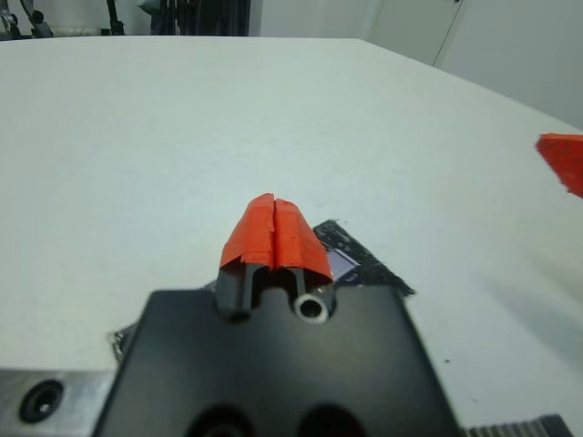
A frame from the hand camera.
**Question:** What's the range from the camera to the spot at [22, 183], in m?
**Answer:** 0.168 m from the camera.

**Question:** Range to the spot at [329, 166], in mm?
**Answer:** About 241 mm from the camera.

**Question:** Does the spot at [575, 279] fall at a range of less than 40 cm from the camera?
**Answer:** yes

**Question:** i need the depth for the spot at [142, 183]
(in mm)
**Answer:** About 184 mm.

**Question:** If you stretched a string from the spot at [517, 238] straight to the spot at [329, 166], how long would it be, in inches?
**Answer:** It comes to 6.2 in.

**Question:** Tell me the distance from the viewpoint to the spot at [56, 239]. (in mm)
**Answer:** About 142 mm from the camera.

